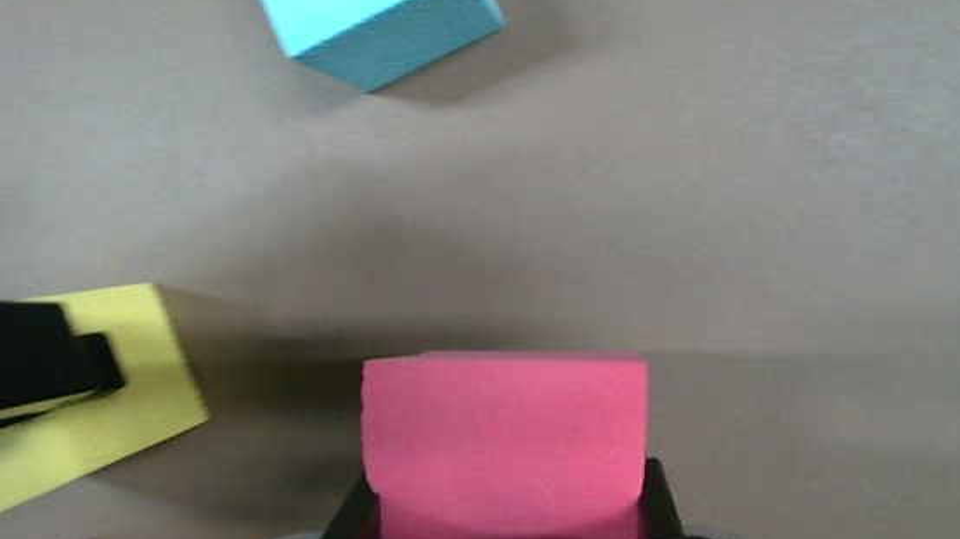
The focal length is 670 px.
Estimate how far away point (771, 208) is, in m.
0.237
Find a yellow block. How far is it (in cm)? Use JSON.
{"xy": [82, 437], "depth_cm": 21.1}
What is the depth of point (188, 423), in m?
0.256
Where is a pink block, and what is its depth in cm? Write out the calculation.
Location: (503, 454)
Edges: (383, 506), (635, 506)
Size in pixels = 635 − 383 = 252 px
Physical size ≈ 5.1 cm
Depth = focal length × physical size / size in pixels = 670 × 5.1 / 252 = 13.6 cm
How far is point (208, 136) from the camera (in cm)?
26.3
